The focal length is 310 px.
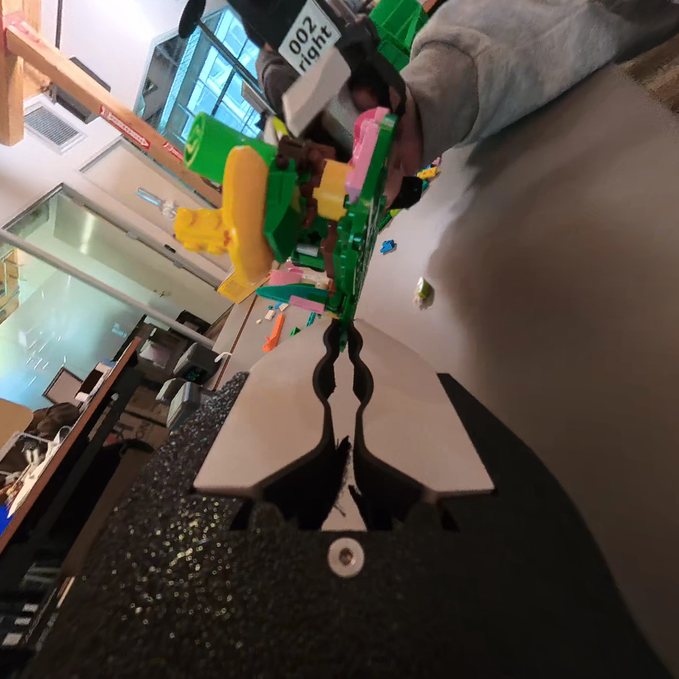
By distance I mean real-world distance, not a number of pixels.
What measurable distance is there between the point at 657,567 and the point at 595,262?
125 millimetres

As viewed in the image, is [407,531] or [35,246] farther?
[35,246]

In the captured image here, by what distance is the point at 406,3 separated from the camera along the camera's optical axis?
1.660 ft

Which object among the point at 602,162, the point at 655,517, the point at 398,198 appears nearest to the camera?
the point at 655,517

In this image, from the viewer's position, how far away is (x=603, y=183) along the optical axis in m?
0.17

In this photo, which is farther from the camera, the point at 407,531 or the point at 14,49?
the point at 14,49

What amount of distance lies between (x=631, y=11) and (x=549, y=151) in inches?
3.93

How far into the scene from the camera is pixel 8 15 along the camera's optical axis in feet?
8.47

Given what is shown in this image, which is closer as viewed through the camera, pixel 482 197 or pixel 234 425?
pixel 234 425

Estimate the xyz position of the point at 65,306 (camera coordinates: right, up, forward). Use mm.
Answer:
(-3014, 360, 3399)

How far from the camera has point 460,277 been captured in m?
0.22

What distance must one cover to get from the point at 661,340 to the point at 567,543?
10.8 cm

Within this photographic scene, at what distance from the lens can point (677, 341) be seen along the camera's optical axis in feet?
0.36

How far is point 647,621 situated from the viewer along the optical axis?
8.4cm

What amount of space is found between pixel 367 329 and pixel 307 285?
1.41 inches

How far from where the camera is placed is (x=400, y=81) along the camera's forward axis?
0.594 ft

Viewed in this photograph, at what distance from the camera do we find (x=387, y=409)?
8.2cm

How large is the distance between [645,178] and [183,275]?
5.15 metres

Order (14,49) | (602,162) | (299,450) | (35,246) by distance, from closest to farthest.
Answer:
(299,450), (602,162), (14,49), (35,246)

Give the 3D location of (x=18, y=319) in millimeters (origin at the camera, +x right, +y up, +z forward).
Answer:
(-3224, 199, 3109)

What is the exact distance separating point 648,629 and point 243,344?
545 millimetres

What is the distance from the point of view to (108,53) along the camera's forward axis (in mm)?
3785

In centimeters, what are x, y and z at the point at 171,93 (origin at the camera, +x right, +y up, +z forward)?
(-256.3, 373.8, 476.5)
